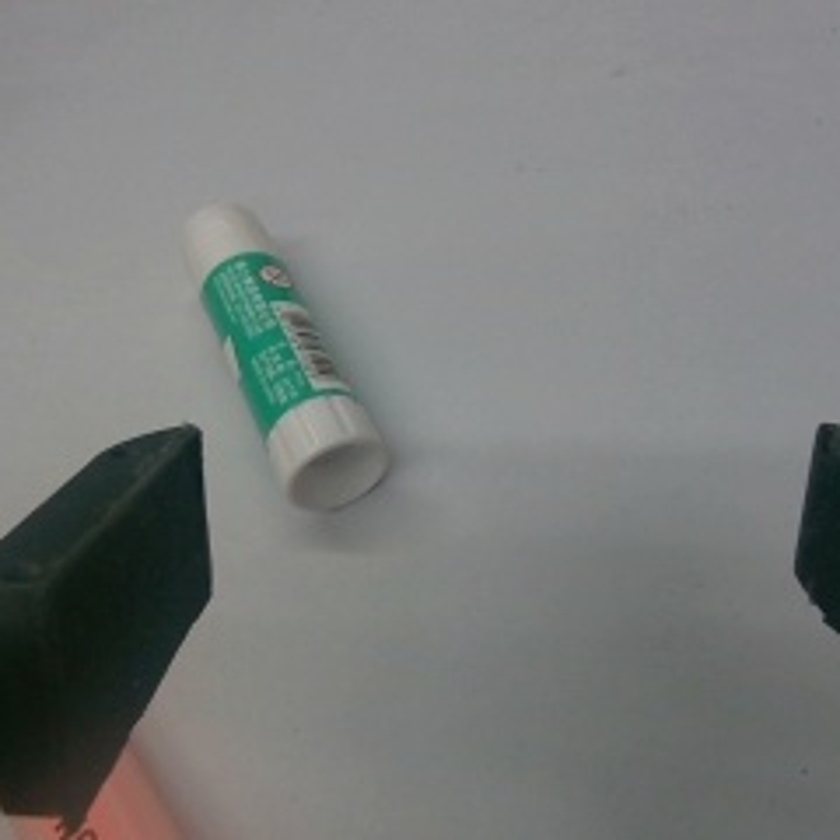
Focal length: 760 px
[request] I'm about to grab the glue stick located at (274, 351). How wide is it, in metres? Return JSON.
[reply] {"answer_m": 0.023}
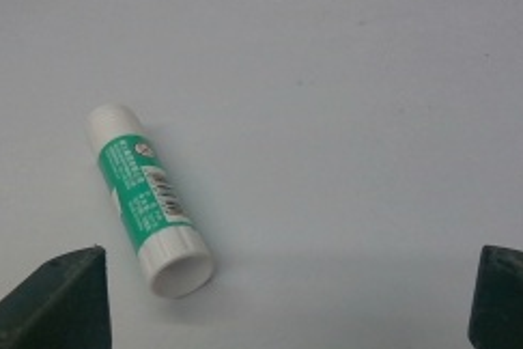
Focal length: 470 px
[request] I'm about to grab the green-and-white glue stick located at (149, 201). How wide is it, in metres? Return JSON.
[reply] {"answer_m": 0.023}
